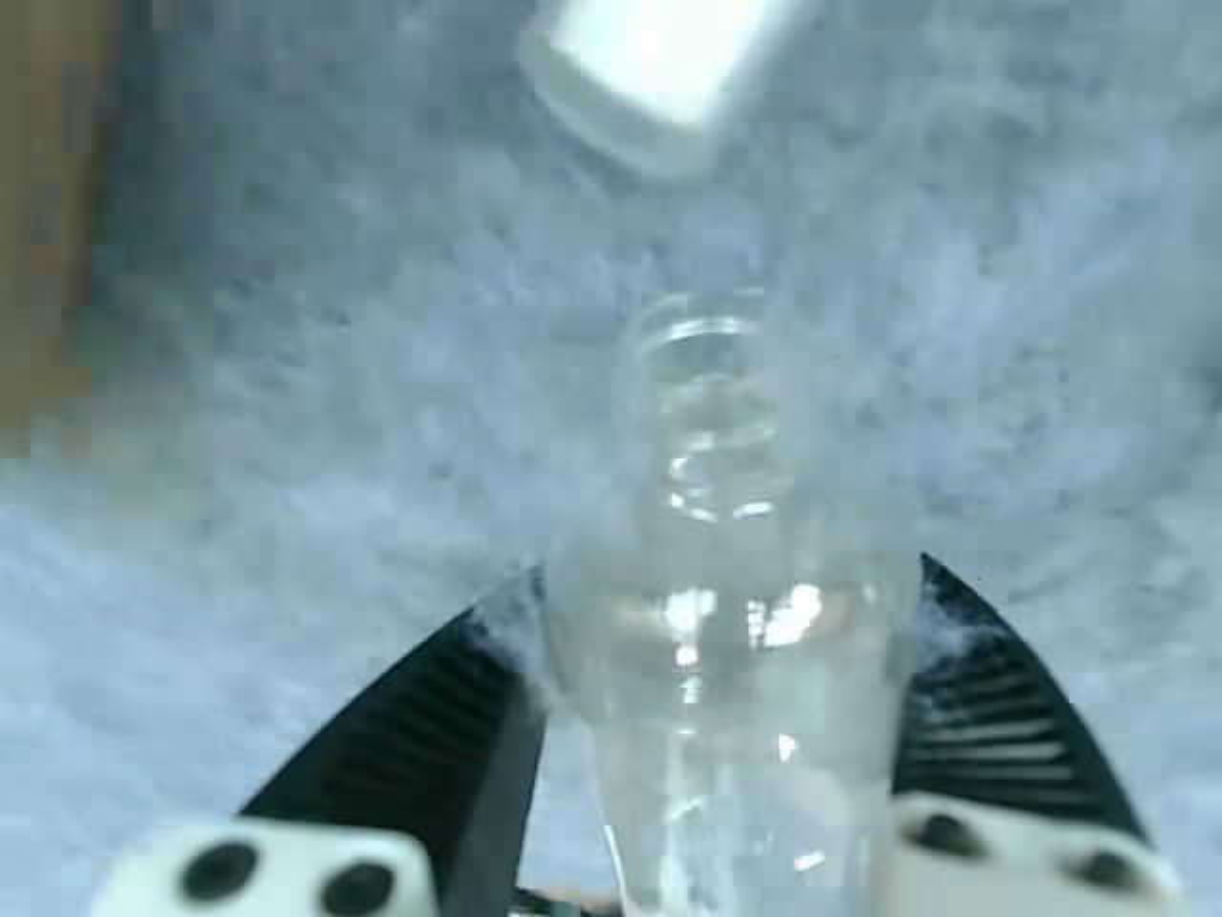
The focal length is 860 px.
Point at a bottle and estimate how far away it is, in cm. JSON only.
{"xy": [732, 610], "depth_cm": 10.7}
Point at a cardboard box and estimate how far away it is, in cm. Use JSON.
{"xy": [58, 42], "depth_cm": 6.8}
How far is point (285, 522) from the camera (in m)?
0.127
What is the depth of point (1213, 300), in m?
0.088
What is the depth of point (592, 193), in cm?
8.5
